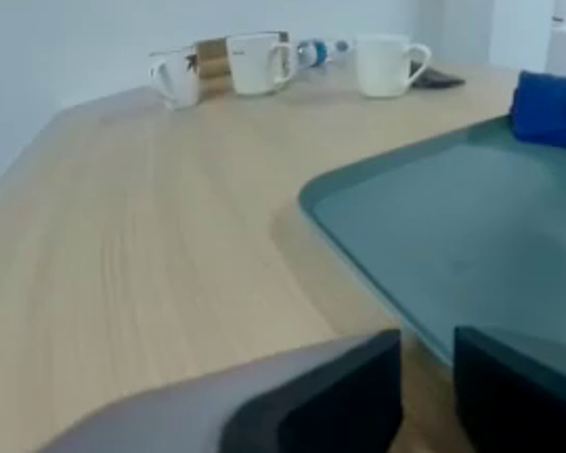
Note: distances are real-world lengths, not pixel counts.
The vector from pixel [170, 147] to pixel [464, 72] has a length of 59.4 cm.
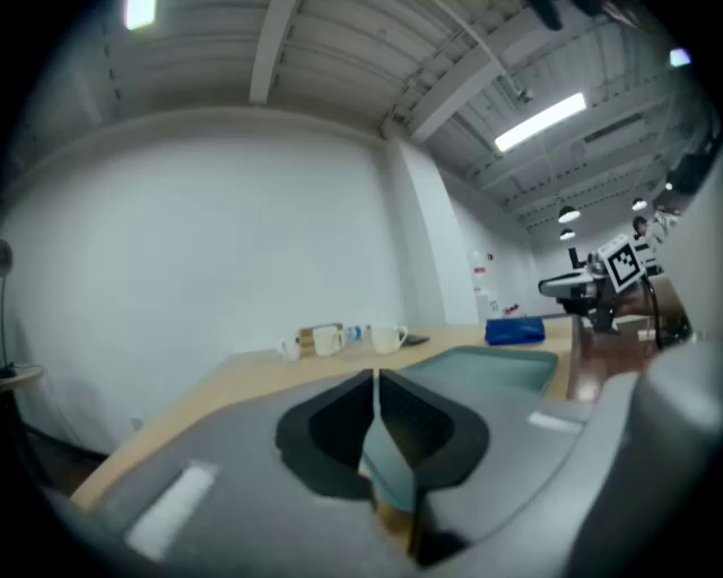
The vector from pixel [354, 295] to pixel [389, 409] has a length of 96.6 cm.
